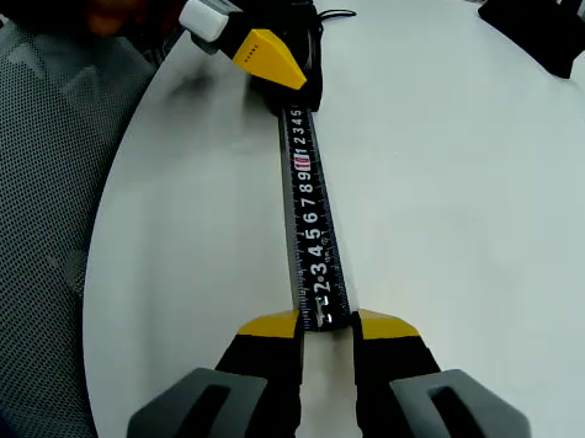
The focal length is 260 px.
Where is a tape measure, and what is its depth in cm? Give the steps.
Pixel: (314, 258)
Edge pixels: (286, 221), (331, 213)
Span in the image = √((331 - 286)² + (221 - 213)²) = 46 px
True span ≈ 2.5 cm
Depth = focal length × true span / span in the image = 260 × 2.5 / 46 = 14.1 cm
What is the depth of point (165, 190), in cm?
17.0
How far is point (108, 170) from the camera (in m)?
0.203
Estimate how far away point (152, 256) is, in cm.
14.2
